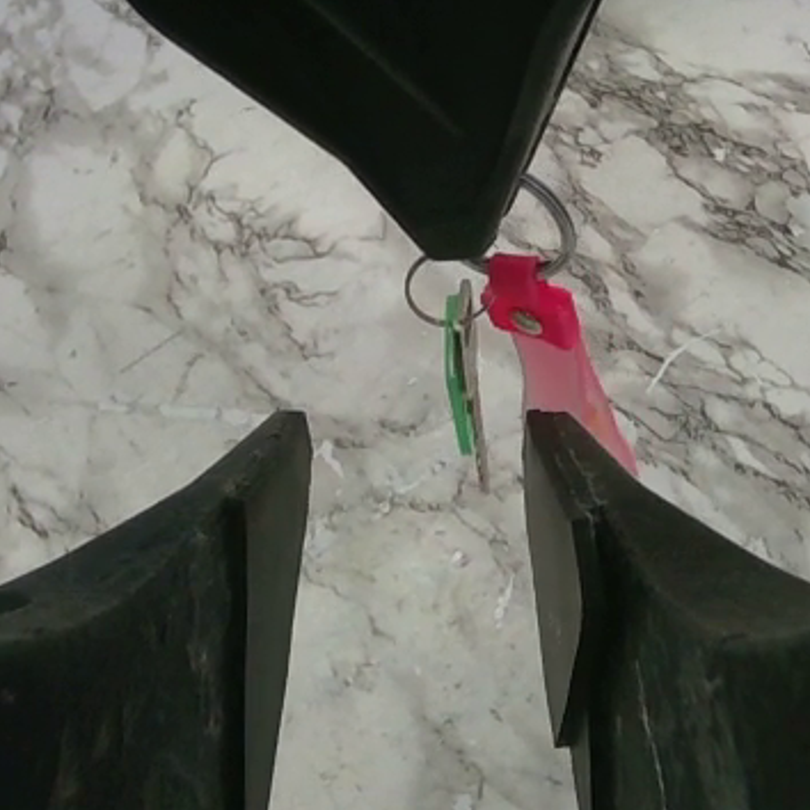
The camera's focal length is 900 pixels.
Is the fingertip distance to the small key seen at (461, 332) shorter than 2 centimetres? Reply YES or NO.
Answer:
NO
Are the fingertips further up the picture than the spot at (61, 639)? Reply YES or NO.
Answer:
YES.
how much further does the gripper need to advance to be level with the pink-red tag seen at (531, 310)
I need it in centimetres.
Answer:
The axial distance from the jaws to the pink-red tag seen at (531, 310) is 3 centimetres.
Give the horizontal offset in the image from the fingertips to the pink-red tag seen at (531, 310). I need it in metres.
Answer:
The off-center distance of the pink-red tag seen at (531, 310) from the gripper centerline is 0.02 metres to the right.
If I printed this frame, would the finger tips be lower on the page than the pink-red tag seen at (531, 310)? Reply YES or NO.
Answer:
YES.
